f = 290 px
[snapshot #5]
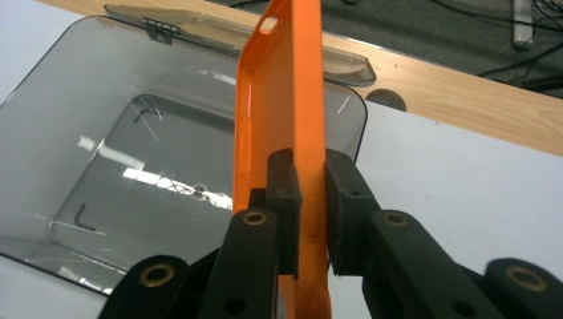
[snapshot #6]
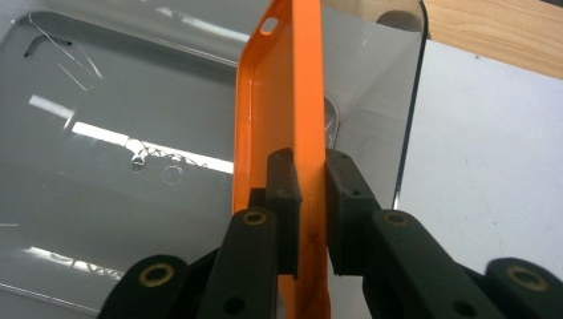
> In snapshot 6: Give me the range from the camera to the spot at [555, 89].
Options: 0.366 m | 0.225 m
0.225 m
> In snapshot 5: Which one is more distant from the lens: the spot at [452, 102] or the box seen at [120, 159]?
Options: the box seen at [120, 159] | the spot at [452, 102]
the spot at [452, 102]
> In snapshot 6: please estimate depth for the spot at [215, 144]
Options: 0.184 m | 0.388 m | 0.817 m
0.184 m
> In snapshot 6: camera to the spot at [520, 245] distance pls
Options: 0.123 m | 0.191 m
0.191 m
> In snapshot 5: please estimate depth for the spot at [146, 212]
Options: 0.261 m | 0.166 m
0.261 m
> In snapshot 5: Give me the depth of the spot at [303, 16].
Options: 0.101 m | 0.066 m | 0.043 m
0.101 m
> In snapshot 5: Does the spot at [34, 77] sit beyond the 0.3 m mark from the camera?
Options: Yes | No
No
